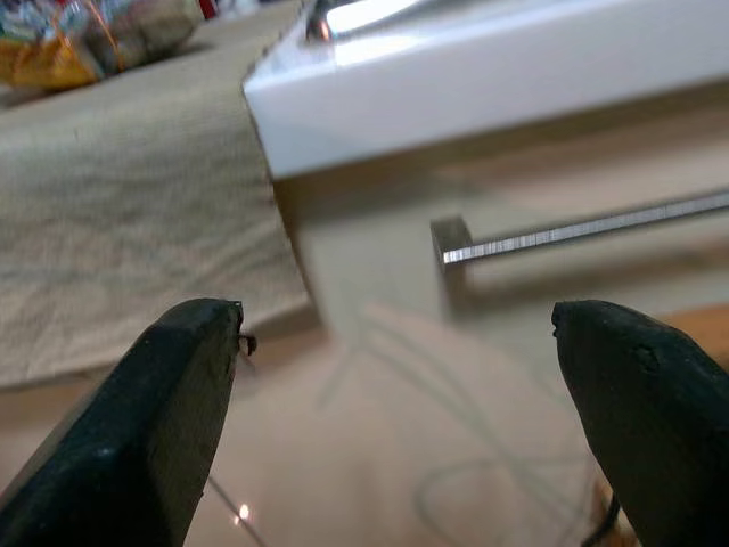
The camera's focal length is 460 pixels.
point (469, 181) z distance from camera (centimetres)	19.6
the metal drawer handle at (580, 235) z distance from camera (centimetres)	20.0
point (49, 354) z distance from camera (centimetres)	21.7
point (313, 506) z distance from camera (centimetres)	34.1
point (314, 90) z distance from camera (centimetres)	16.4
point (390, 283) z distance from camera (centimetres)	22.8
